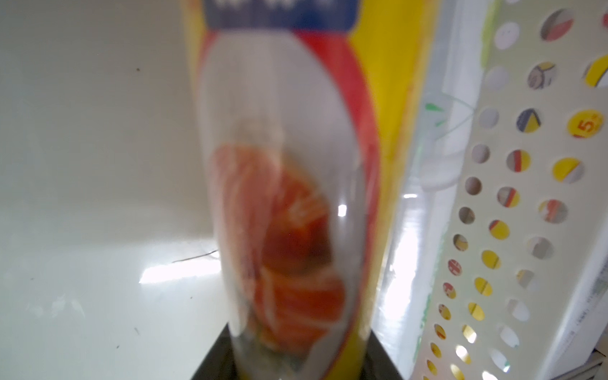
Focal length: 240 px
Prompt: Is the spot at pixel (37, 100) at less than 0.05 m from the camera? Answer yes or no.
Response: no

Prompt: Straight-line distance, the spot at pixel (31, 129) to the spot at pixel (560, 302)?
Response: approx. 0.207 m

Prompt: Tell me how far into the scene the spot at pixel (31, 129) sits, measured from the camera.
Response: approx. 0.084 m

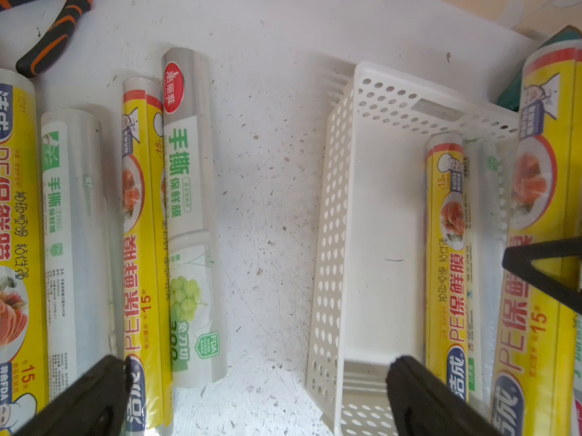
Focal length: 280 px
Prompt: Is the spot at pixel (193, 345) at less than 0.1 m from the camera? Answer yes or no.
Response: no

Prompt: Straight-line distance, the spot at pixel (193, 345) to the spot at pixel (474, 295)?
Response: approx. 0.319 m

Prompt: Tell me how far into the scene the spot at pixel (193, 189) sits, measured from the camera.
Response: approx. 0.245 m

